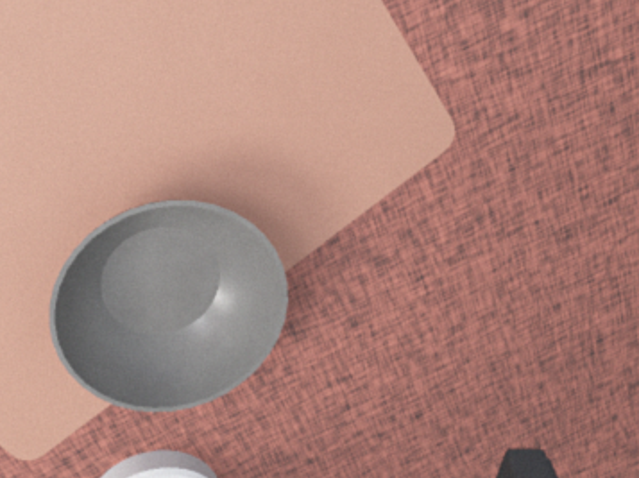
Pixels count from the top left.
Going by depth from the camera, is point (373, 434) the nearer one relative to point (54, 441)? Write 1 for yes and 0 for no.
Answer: 0
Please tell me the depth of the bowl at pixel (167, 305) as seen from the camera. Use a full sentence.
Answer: Looking through the camera, the bowl at pixel (167, 305) is about 48.2cm away.
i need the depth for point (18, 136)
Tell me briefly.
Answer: The photo places point (18, 136) at a depth of 41.8cm.
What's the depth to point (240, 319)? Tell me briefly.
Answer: From the lens, point (240, 319) is about 48.6cm away.
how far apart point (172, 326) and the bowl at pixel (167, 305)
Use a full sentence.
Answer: Point (172, 326) and the bowl at pixel (167, 305) sit about 1.5cm from each other.
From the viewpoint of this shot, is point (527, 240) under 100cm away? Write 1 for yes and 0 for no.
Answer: 1
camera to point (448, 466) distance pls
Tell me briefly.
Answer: Looking through the camera, point (448, 466) is about 61.5cm away.
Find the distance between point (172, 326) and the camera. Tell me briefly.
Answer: Looking through the camera, point (172, 326) is about 48.8cm away.
